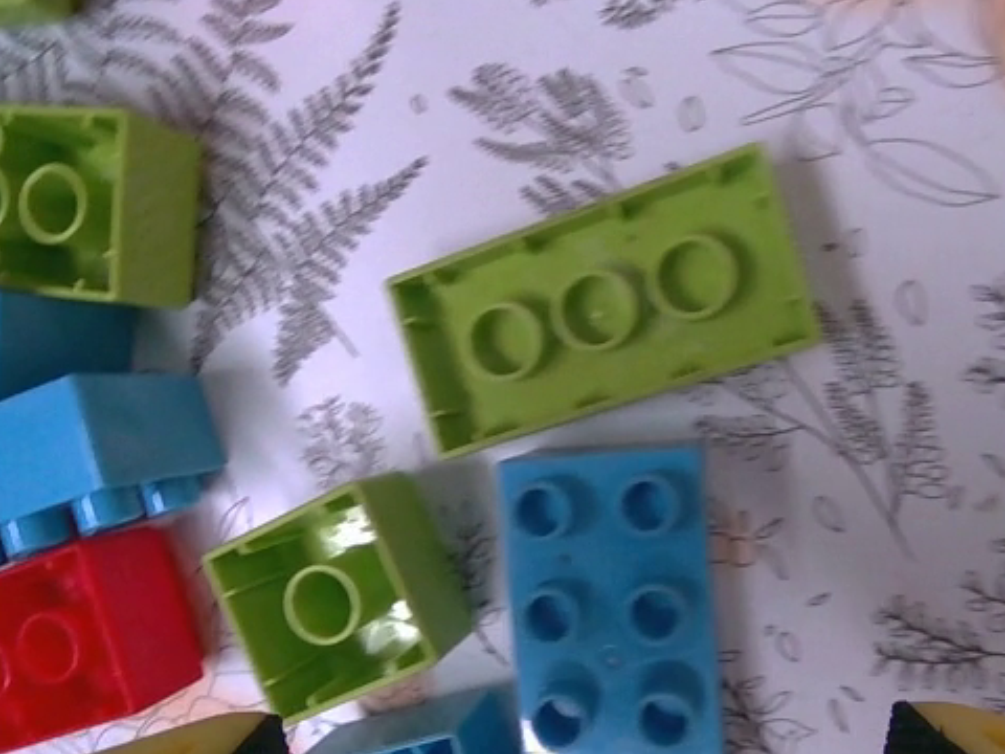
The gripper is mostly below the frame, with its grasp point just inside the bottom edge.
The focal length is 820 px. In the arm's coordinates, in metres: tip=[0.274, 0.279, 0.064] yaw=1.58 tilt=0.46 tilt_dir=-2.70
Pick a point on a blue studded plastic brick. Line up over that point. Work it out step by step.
Blue studded plastic brick: at (606, 528)
Where the gripper would land: (629, 660)
Gap right in the image ≈ -0.004 m
Gap up in the image ≈ 0.020 m
Image right, in the arm's axes = (cos(yaw), sin(yaw)) = (cos(1.58), sin(1.58)) = (-0.009, 1.000)
Image up, in the arm's axes = (-sin(yaw), cos(yaw)) = (-1.000, -0.009)
Move = gap right × image right + gap up × image up = -0.004 × (-0.009, 1.000) + 0.020 × (-1.000, -0.009) = (-0.020, -0.004) m
Target = tip + move = (0.274, 0.279) + (-0.020, -0.004) = (0.254, 0.275) m
Length of the move = √((-0.020)² + (-0.004)²) = 0.02040 m
Already lined up (within 0.02 m)? 0.02040 ≥ 0.02, so no
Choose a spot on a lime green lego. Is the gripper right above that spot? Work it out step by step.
Lime green lego: at (666, 287)
Where the gripper would land: (629, 660)
Gap right in the image ≈ 0.006 m
Gap up in the image ≈ 0.058 m
Image right, in the arm's axes = (cos(yaw), sin(yaw)) = (cos(1.58), sin(1.58)) = (-0.009, 1.000)
Image up, in the arm's axes = (-sin(yaw), cos(yaw)) = (-1.000, -0.009)
Move = gap right × image right + gap up × image up = 0.006 × (-0.009, 1.000) + 0.058 × (-1.000, -0.009) = (-0.058, 0.005) m
Target = tip + move = (0.274, 0.279) + (-0.058, 0.005) = (0.216, 0.284) m
Length of the move = √((-0.058)² + 0.005²) = 0.058 m
Lined up (within 0.02 m)? 0.058 ≥ 0.02, so no
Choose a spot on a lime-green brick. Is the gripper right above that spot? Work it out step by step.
Lime-green brick: at (342, 593)
Where the gripper would land: (629, 660)
Gap right in the image ≈ -0.051 m
Gap up in the image ≈ 0.007 m
Image right, in the arm's axes = (cos(yaw), sin(yaw)) = (cos(1.58), sin(1.58)) = (-0.009, 1.000)
Image up, in the arm's axes = (-sin(yaw), cos(yaw)) = (-1.000, -0.009)
Move = gap right × image right + gap up × image up = -0.051 × (-0.009, 1.000) + 0.007 × (-1.000, -0.009) = (-0.007, -0.051) m
Target = tip + move = (0.274, 0.279) + (-0.007, -0.051) = (0.267, 0.228) m
Length of the move = √((-0.007)² + (-0.051)²) = 0.051 m
Lined up (within 0.02 m)? 0.051 ≥ 0.02, so no
